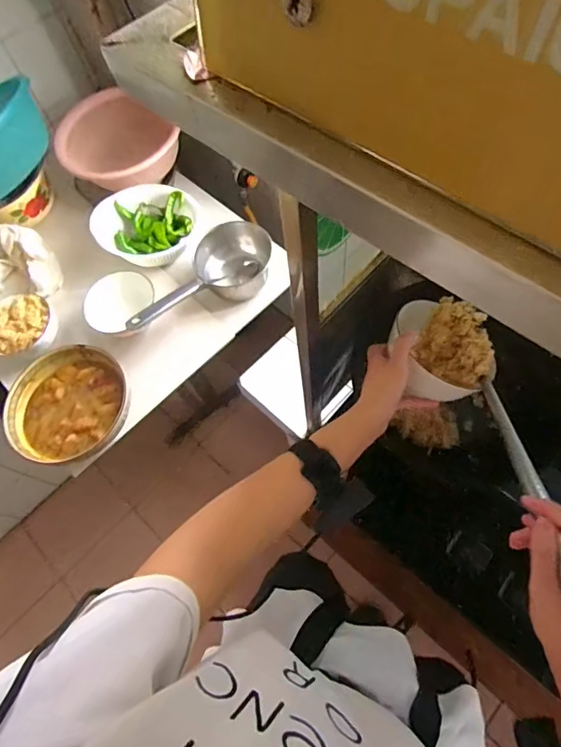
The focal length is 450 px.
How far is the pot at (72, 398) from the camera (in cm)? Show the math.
Opposite edges: (4, 405), (128, 405)
True size ≈ 22.7 cm
Size in the image = 128 - 4 = 124 px
Depth = focal length × true size / size in the image = 450 × 22.7 / 124 = 82.4 cm
